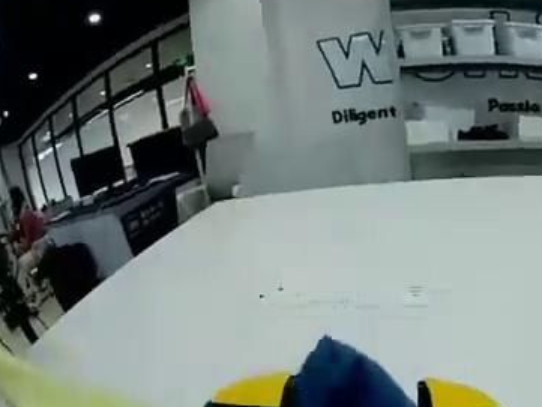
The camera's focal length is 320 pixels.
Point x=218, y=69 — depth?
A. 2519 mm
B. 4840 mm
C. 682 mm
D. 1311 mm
A
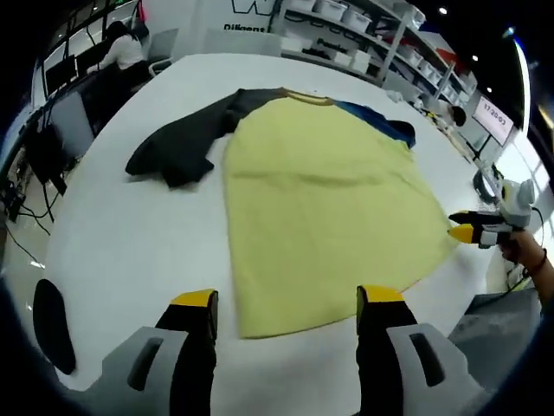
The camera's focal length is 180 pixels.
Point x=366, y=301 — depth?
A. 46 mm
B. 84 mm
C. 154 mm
B
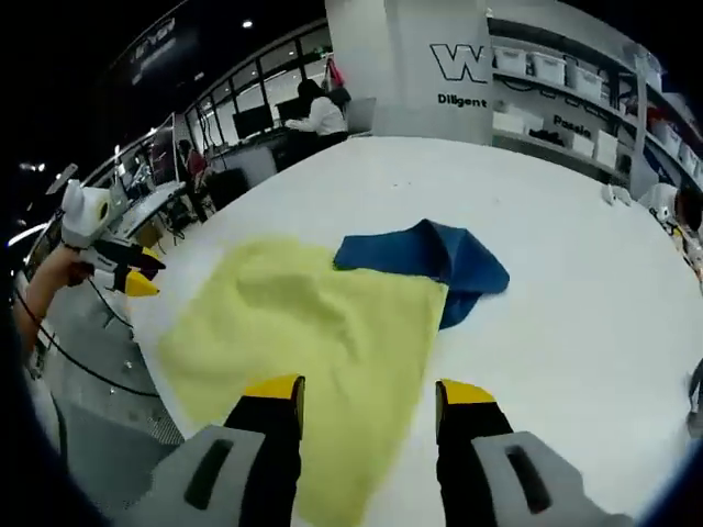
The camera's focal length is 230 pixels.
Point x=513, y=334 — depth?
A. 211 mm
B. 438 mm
A
